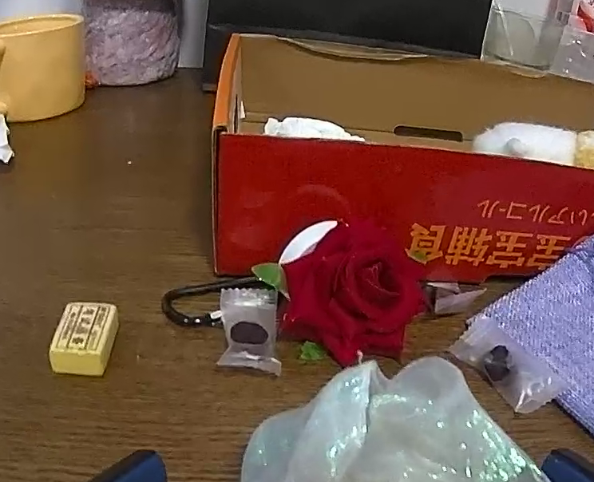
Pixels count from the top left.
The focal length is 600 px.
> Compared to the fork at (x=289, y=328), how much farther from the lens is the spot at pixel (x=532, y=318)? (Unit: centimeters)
I don't see a fork.
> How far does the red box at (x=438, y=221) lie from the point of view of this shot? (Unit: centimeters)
The camera is 26.7 cm from the red box at (x=438, y=221).
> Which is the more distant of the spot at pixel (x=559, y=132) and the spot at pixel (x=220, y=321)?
That's the spot at pixel (x=559, y=132).
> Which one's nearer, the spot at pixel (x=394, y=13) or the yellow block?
Looks like the yellow block.
